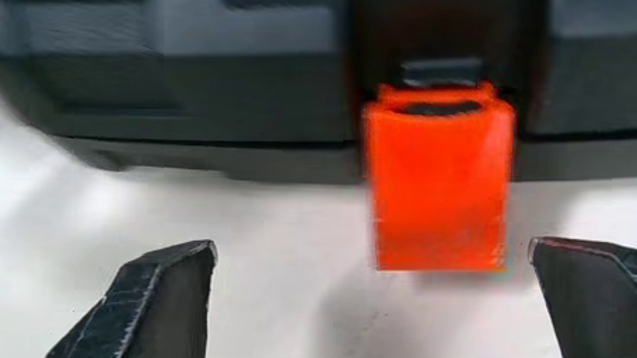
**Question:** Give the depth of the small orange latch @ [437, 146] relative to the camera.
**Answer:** ~104 mm

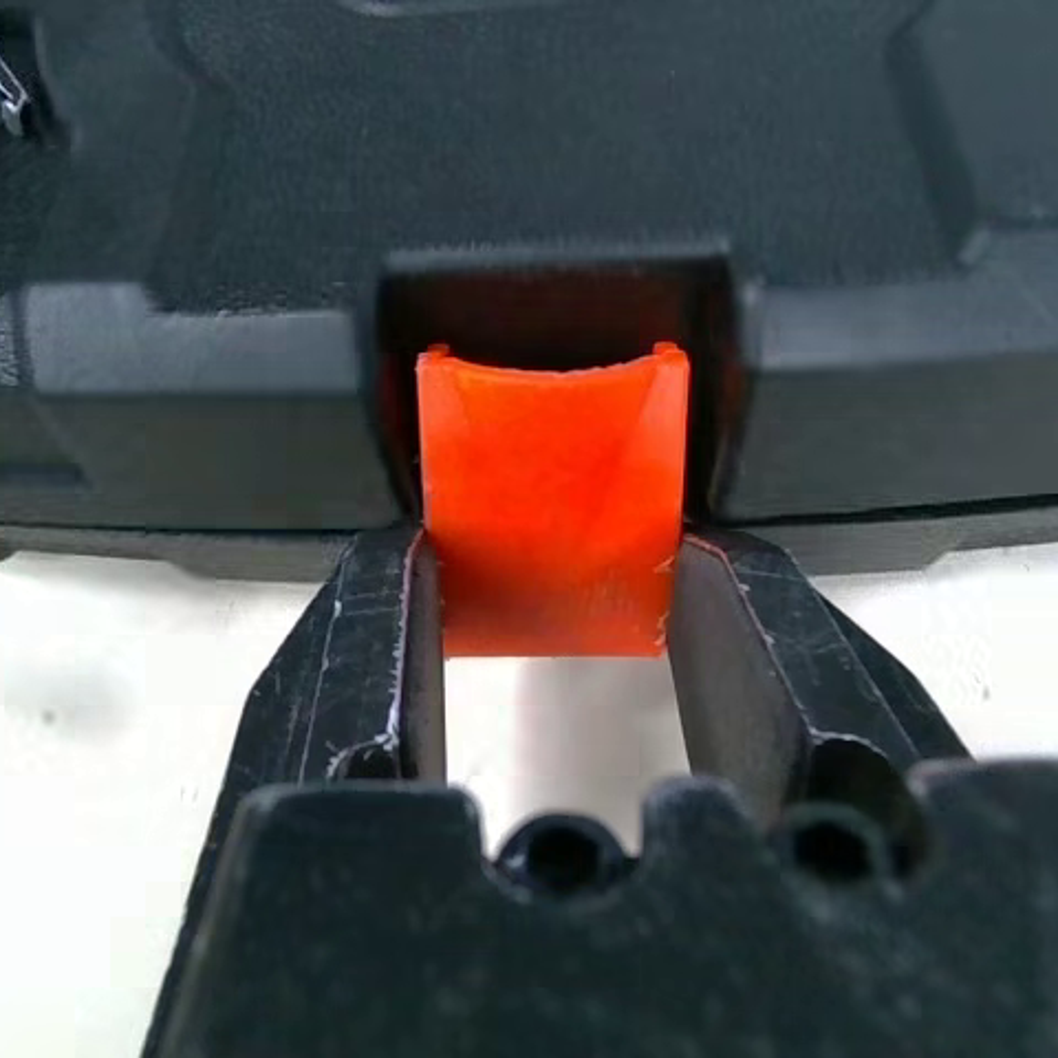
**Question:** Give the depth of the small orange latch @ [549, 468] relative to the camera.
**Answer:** ~97 mm

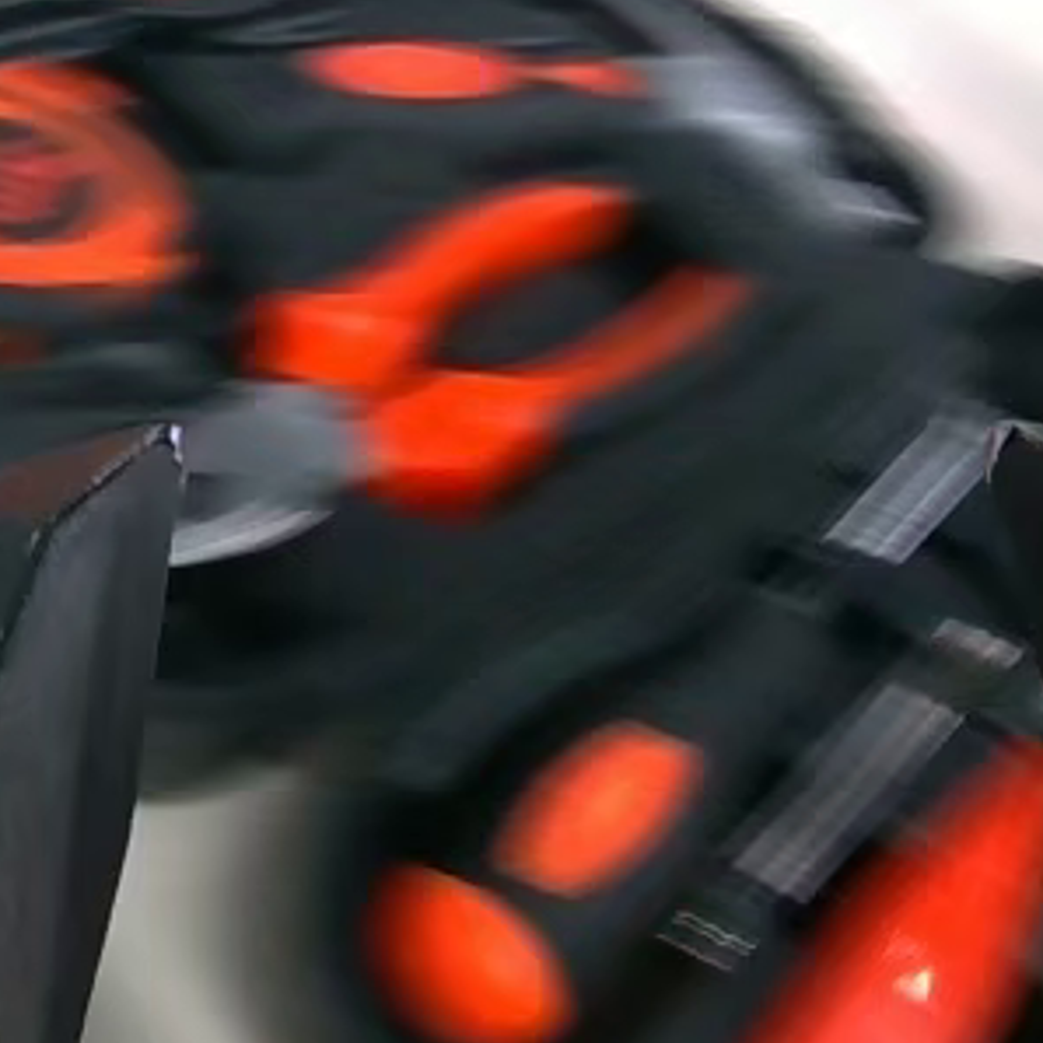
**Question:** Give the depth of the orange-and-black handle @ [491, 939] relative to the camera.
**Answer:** ~165 mm

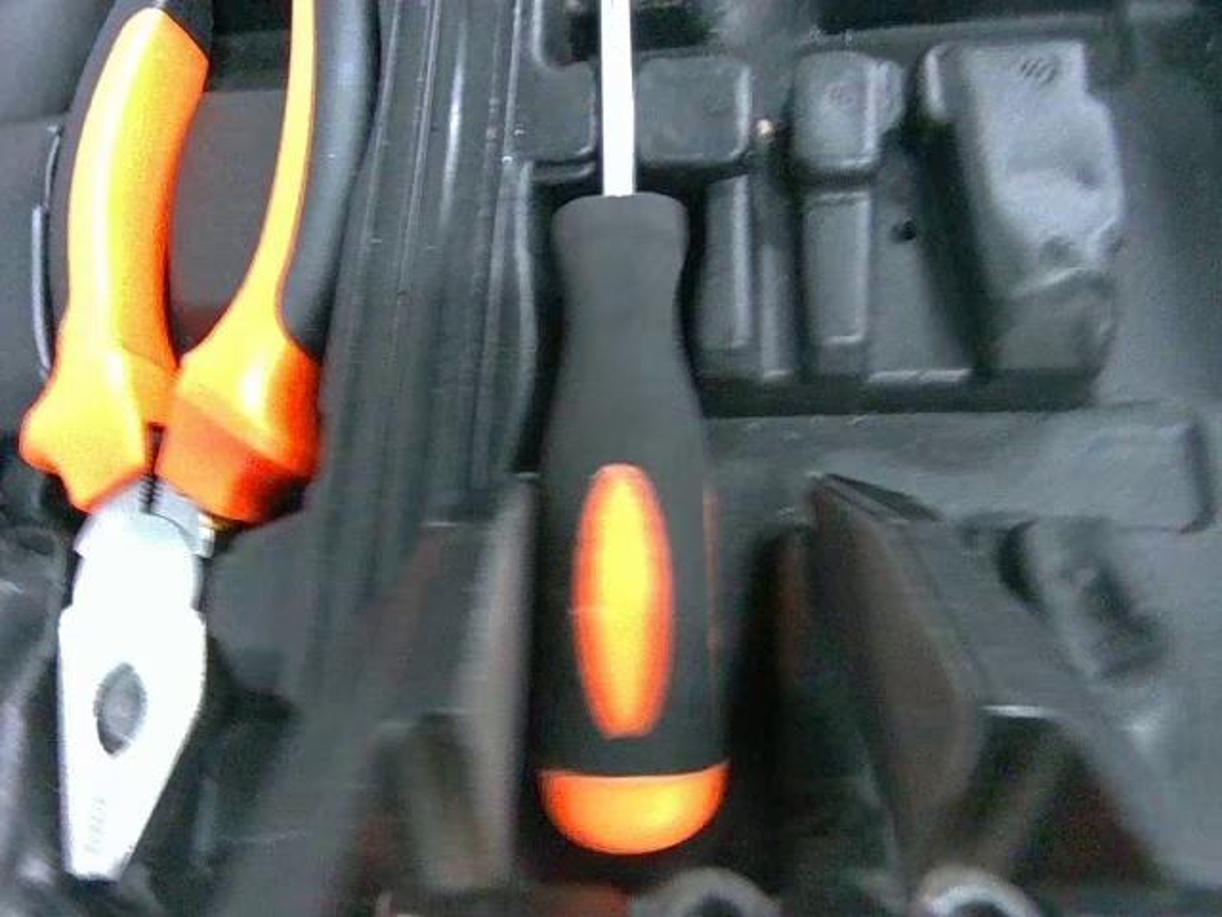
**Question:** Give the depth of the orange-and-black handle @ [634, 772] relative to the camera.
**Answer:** ~78 mm

